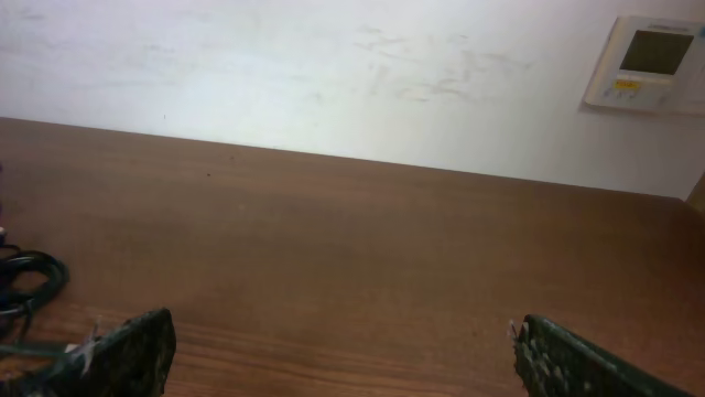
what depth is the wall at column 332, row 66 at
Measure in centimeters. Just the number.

55.9

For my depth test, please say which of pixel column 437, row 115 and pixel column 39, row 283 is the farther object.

pixel column 437, row 115

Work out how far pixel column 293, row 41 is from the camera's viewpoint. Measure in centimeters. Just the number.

54.5

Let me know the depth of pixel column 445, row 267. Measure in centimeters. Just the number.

39.0

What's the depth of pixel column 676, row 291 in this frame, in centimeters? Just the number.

39.6

